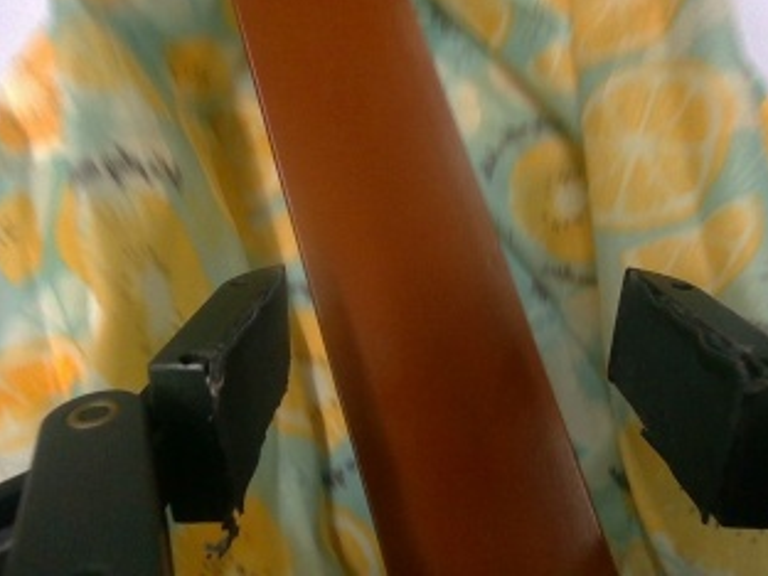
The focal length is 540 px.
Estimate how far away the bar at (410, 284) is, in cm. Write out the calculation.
Real span ≈ 4.7 cm
Endpoints: (318, 315), (500, 254)
Span in pixels = √((500 − 318)² + (315 − 254)²) = 192 px
Distance from the camera = focal length × real span ÷ span in pixels = 540 × 4.7 ÷ 192 = 13.2 cm
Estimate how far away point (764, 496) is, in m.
0.070
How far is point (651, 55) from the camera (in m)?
0.152
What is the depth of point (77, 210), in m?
0.105
